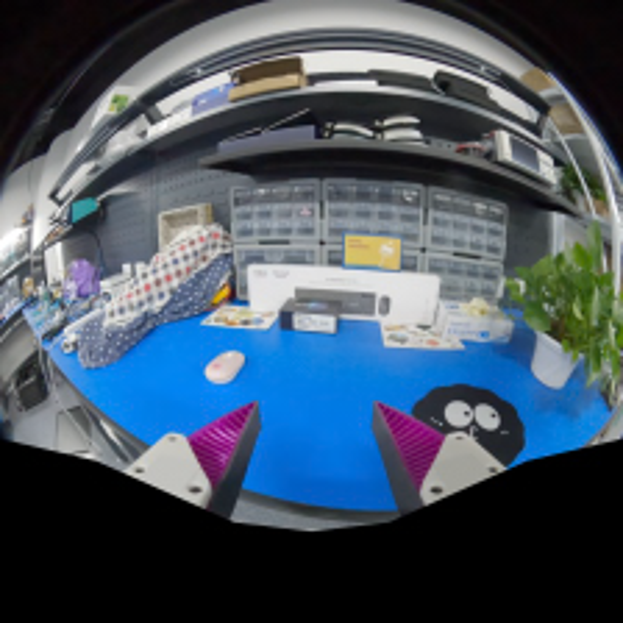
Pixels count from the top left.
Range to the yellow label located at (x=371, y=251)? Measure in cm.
~59.5 cm
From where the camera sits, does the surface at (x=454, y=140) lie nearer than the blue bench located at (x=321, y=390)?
no
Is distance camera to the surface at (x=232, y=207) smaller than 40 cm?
no
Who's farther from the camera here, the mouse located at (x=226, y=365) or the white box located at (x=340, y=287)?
the white box
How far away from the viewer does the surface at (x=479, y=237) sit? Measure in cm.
~56.8 cm
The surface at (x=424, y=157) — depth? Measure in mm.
~434 mm
